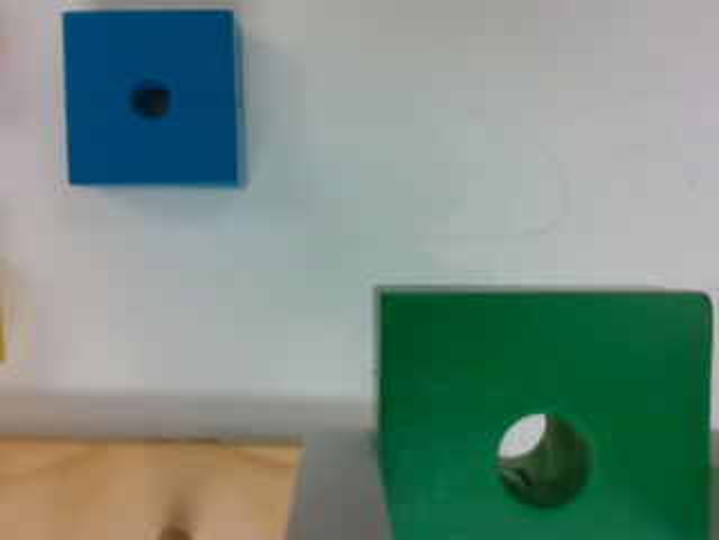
Say whether the point at (601, 212) is located less than 60 centimetres from the camera that shot this.
yep

What's the z-distance of the point at (129, 221) from the camera in centimetres? Answer in a sentence.
The depth is 31.1 centimetres.

Along the viewing direction, how far away is the point at (601, 149) in centimetres? Answer in a sentence.
The point at (601, 149) sits about 31.4 centimetres away.

Give me the range from the camera to the point at (654, 151). Measure in centimetres. Tell me briefly.
Approximately 31.4 centimetres.

I'm checking: the point at (661, 255) further than 14 centimetres from the camera?
yep

From the point at (601, 149), how far is the point at (601, 212) in centimetres? Tell me briefly.
Best guess: 2.8 centimetres.

If you measured straight from the point at (196, 502) to the point at (277, 460) with a ruler, what would you get in centimetres? Answer in a sentence.
It's about 4.2 centimetres.

